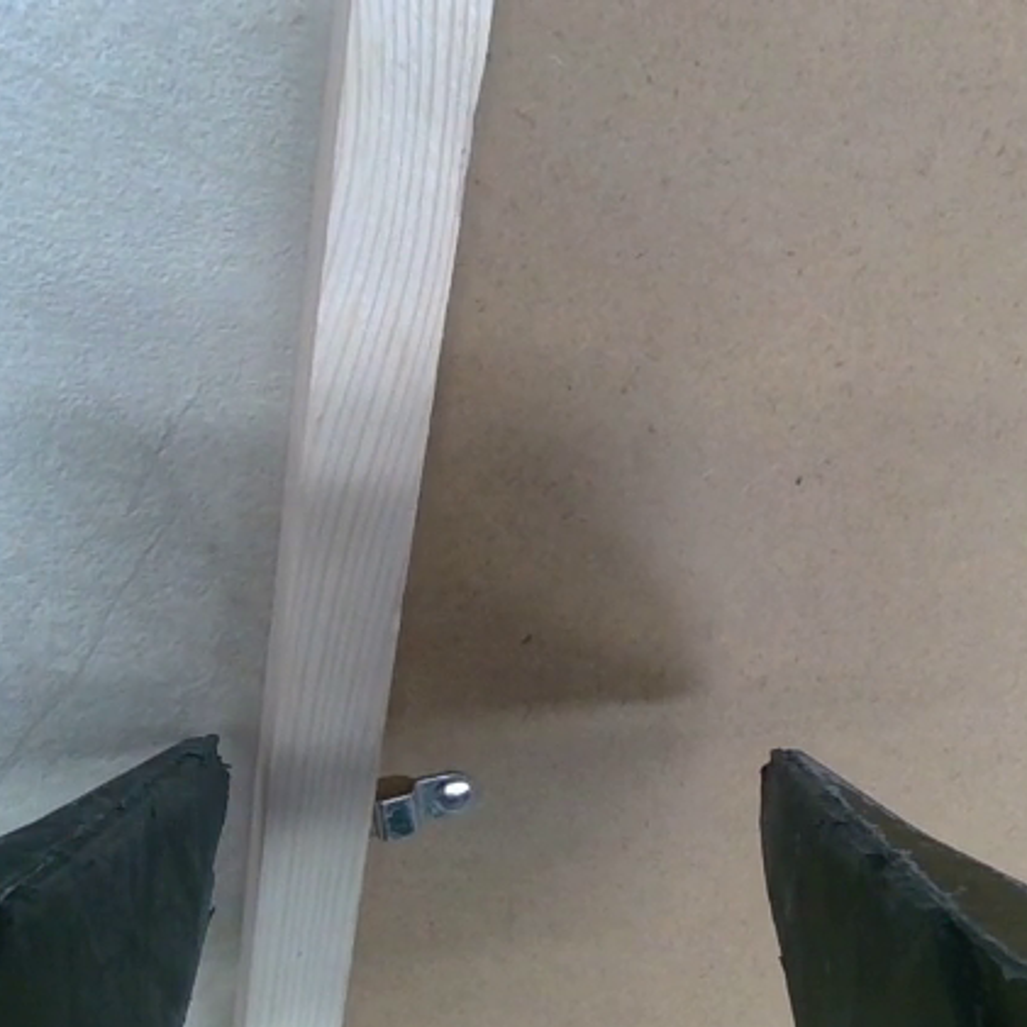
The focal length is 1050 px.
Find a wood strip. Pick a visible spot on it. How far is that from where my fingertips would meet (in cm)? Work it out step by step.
Where the fingertips would meet: pixel (494, 767), depth ≈ 14.8 cm
Wood strip: pixel (350, 354), depth ≈ 13.4 cm
Ahead = object depth - fingertip depth = 13.4 - 14.8 = -1.4 cm
Right of the fingertips ≈ -1.8 cm
Down from the fingertips ≈ -5.5 cm
Total distance = √(ahead² + right² + down²) = √((-1.4)² + (-1.8)² + (-5.5)²) = 6.0 cm
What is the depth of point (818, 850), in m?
0.117
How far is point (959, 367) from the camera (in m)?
0.164
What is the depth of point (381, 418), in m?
0.139
